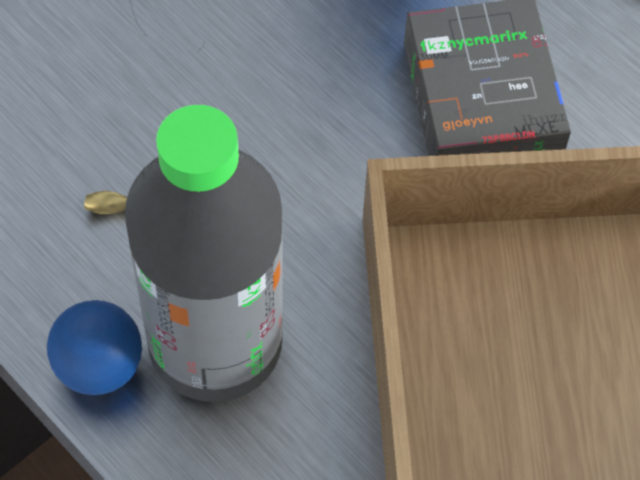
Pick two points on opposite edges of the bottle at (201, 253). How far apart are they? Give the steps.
Real span ~ 6.1 cm
Edge pixels: (131, 254), (281, 252)
Span in pixels = sqrt((281 - 131)**2 + (254 - 252)**2) = 150 px
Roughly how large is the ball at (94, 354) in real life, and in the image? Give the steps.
Real span ~ 4.2 cm
Edge pixels: (94, 300), (94, 394)
Span in pixels = 394 - 300 = 94 px
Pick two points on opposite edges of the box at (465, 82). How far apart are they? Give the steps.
Real span ~ 7.0 cm
Edge pixels: (414, 89), (554, 72)
Span in pixels = sqrt((554 - 414)**2 + (89 - 72)**2) = 141 px
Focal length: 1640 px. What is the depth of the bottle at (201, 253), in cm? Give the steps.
Distance from the camera = focal length * real span / span in pixels = 1640 * 6.1 / 150 = 66.7 cm
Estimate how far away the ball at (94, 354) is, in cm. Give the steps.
Distance from the camera = focal length * real span / span in pixels = 1640 * 4.2 / 94 = 73.3 cm
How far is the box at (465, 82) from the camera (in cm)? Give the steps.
Distance from the camera = focal length * real span / span in pixels = 1640 * 7.0 / 141 = 81.4 cm
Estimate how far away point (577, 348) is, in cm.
76.6
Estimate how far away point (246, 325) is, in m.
0.691
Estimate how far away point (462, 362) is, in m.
0.761
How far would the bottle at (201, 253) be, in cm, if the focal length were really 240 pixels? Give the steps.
Distance from the camera = focal length * real span / span in pixels = 240 * 6.1 / 150 = 9.8 cm
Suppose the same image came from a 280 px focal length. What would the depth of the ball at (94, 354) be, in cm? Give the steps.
Distance from the camera = focal length * real span / span in pixels = 280 * 4.2 / 94 = 12.5 cm
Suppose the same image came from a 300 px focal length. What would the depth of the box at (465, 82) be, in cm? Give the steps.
Distance from the camera = focal length * real span / span in pixels = 300 * 7.0 / 141 = 14.9 cm
